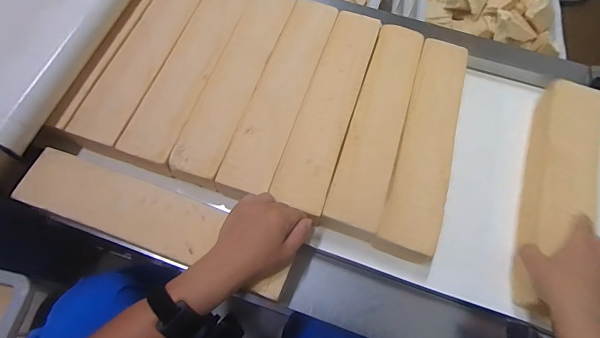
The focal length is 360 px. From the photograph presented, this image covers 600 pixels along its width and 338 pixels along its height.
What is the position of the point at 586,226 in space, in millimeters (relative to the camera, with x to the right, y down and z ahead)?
(355, 71, 456)

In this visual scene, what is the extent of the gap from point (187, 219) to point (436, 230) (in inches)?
12.55

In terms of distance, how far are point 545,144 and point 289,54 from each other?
0.406 metres

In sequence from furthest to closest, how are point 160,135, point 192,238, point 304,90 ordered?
point 304,90, point 160,135, point 192,238

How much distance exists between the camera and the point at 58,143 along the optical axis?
0.484m

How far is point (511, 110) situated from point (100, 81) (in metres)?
0.668

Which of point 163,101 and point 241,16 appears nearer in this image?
point 163,101

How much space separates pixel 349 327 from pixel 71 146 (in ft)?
1.482

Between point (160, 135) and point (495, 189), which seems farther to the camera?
point (495, 189)

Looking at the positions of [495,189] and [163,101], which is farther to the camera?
[495,189]

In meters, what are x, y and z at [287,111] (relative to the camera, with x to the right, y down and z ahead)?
(-0.018, -0.083, 0.520)

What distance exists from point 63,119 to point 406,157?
18.91 inches

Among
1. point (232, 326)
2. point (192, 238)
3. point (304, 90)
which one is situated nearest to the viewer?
point (232, 326)

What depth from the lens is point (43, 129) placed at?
471mm

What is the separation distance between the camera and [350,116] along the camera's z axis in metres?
0.530

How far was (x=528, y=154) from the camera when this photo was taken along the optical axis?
1.885 ft

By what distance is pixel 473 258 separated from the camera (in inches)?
21.17

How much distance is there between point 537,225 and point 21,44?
78.6 centimetres

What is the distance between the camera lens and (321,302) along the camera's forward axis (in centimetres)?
46.0

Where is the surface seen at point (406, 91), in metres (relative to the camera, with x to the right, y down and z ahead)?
(0.163, -0.119, 0.556)

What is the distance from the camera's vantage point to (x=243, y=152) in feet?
1.601

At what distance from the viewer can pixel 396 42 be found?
594mm

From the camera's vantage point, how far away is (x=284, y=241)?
15.96 inches
